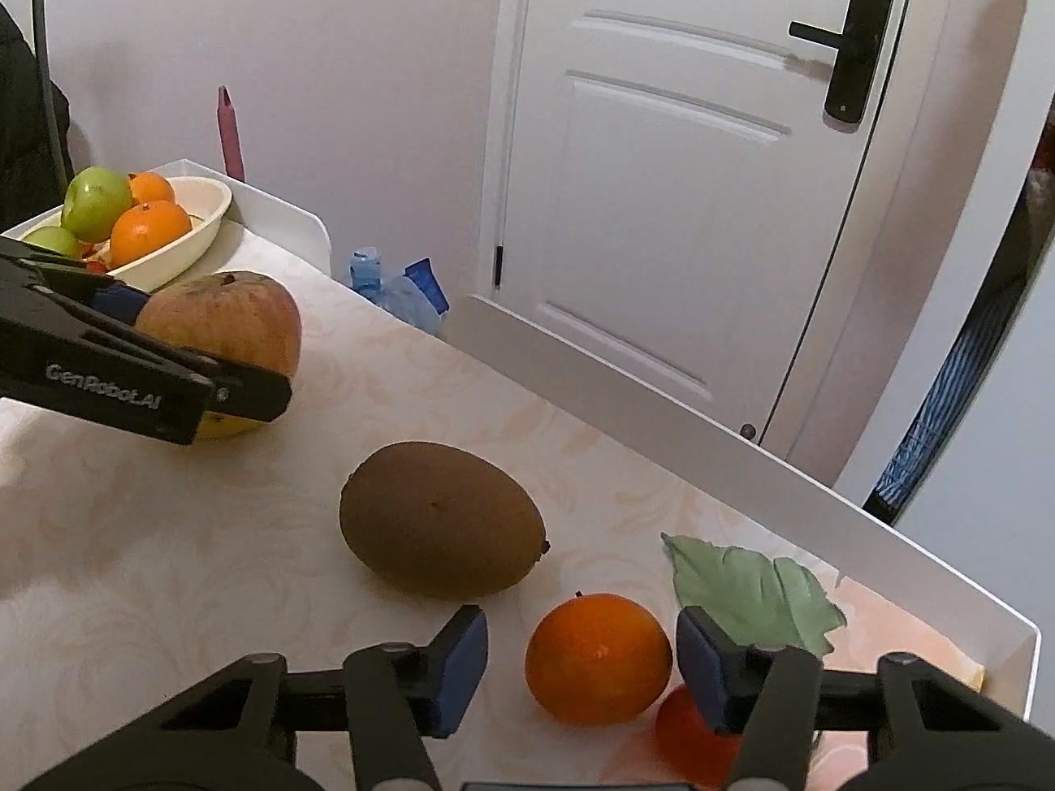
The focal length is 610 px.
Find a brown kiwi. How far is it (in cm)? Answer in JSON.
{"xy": [440, 517], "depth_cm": 17.0}
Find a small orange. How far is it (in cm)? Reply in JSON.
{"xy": [598, 657], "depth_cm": 14.2}
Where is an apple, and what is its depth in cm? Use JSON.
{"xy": [233, 322], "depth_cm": 18.8}
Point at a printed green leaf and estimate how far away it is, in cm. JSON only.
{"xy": [749, 586], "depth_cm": 20.3}
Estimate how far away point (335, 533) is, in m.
0.20
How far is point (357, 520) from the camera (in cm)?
17.4
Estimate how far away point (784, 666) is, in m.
0.09
